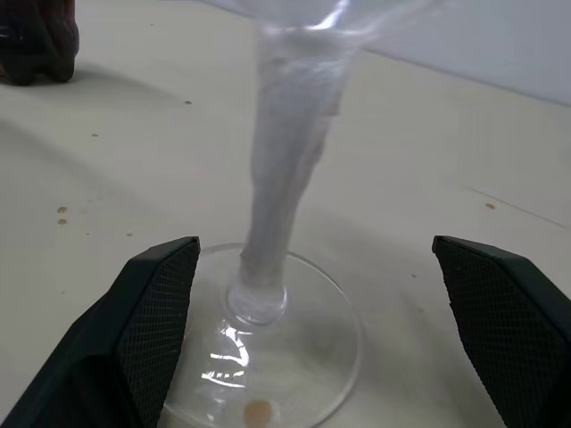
farther from viewpoint pixel <255, 260> vs pixel <542, 321> ... pixel <255, 260>
lens-to-pixel <510, 326> distance (millimetres) ... 70
sensor-to-pixel <99, 321> distance (millimetres) ... 60
3D dist pixel <323, 315> to pixel <128, 293> (millimetres) ... 71
camera-to-pixel <128, 293> distance (millimetres) ... 66
